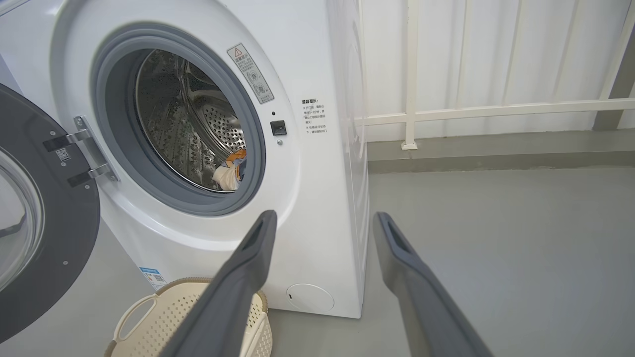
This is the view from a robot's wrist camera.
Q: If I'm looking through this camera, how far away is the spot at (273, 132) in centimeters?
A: 36.8cm
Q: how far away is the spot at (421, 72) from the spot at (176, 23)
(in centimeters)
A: 100.3cm
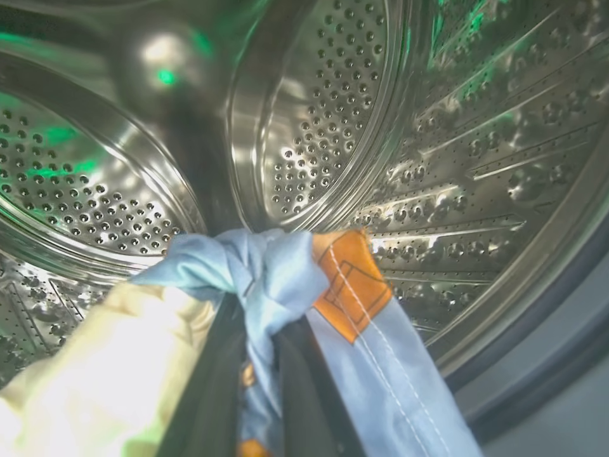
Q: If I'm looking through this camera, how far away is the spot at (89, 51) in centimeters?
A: 21.5cm
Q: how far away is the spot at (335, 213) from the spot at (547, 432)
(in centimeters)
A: 26.0cm
